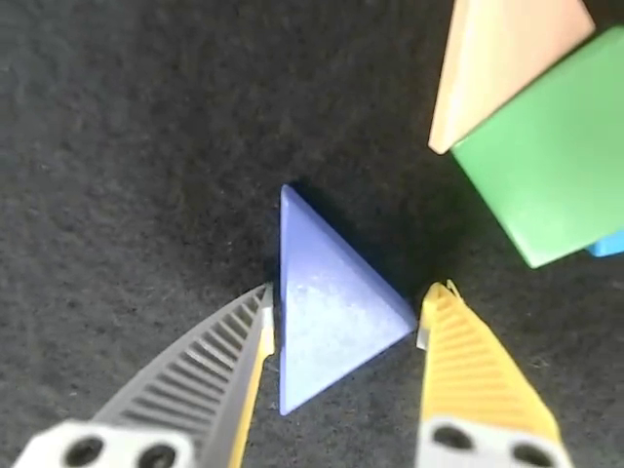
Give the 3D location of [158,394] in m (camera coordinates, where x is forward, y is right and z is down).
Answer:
(0.083, -0.027, 0.031)

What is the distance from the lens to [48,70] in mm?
86

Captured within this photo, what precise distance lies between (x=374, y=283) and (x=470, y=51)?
5.3 cm

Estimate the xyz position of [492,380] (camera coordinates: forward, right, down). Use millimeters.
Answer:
(87, 37, 30)

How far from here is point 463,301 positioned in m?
0.113

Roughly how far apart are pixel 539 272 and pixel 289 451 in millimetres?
87

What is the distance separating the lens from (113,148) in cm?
9.3

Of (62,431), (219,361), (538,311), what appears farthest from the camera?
(538,311)

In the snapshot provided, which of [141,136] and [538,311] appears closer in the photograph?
[141,136]

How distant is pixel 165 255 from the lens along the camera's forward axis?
0.105 meters

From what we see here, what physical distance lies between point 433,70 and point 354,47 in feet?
0.055

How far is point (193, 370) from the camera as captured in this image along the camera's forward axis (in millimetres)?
89

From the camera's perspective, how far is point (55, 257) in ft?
0.343

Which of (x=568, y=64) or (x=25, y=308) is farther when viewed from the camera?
(x=25, y=308)

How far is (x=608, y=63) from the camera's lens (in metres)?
0.080

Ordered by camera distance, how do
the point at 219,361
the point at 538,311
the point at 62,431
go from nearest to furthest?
the point at 62,431, the point at 219,361, the point at 538,311

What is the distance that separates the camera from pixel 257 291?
0.109 metres

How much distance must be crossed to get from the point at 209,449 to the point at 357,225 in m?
0.056

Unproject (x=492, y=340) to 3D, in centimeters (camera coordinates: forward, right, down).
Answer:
(9.7, 4.2, 2.4)

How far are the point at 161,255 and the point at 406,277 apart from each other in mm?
60

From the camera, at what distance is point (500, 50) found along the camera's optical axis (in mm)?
82

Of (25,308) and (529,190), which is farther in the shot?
(25,308)

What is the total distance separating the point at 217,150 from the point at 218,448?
5.7 centimetres
